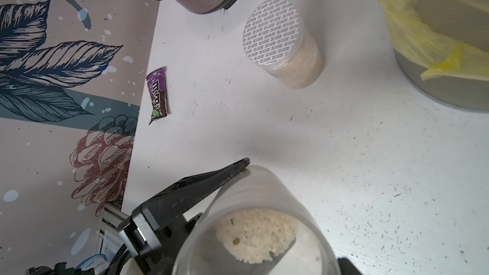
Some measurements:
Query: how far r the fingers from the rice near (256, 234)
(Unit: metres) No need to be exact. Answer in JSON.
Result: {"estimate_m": 0.07}
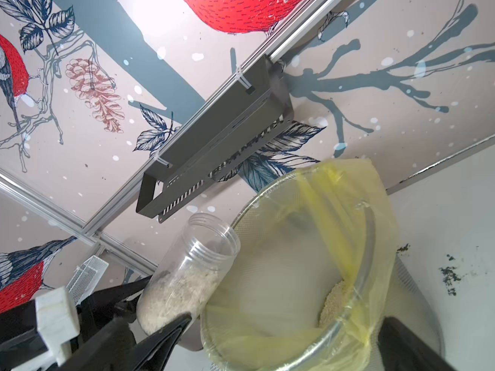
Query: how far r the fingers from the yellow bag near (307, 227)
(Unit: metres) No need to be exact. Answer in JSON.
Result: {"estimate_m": 0.36}
